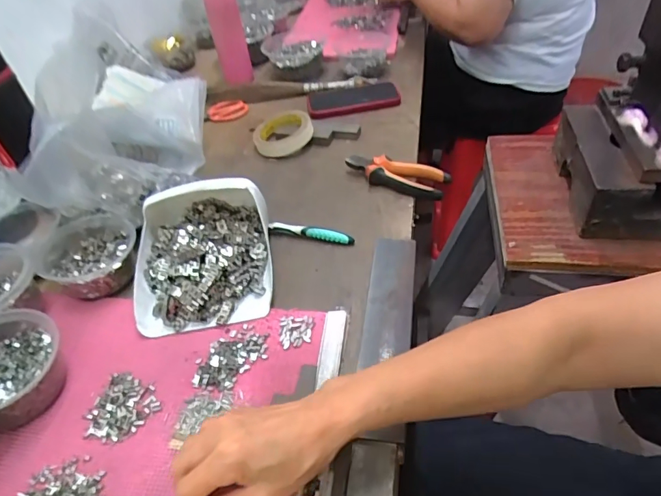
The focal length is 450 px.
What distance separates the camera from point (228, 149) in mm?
773

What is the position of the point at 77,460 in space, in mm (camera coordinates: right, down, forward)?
(-221, 185, 390)

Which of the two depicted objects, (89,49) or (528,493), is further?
(89,49)

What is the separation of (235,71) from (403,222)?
1.913ft

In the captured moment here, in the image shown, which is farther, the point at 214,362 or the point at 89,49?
the point at 89,49

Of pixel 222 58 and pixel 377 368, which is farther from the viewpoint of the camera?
pixel 222 58

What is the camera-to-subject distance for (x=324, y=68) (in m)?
0.99

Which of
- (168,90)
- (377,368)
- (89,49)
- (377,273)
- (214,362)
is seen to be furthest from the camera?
(89,49)

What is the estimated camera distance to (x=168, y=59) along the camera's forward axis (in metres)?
0.99

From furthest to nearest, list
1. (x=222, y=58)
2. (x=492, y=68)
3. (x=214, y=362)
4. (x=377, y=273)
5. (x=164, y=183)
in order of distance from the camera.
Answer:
1. (x=492, y=68)
2. (x=222, y=58)
3. (x=164, y=183)
4. (x=377, y=273)
5. (x=214, y=362)

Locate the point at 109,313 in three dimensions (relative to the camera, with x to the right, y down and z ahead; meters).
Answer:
(-0.251, 0.074, 0.510)

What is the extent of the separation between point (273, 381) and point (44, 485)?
8.07 inches

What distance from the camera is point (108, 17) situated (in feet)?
2.92

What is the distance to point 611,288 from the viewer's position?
0.35 m

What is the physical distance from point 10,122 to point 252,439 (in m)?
0.56

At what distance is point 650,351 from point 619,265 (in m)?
0.27

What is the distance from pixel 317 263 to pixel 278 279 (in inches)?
2.15

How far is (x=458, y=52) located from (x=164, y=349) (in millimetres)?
1011

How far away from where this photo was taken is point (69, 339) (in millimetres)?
478

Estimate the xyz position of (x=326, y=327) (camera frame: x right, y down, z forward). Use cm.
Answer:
(-0.4, 8.2, 46.4)

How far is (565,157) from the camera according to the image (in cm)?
64.7

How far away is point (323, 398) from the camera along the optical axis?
0.34 m

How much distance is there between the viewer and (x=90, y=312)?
20.12 inches
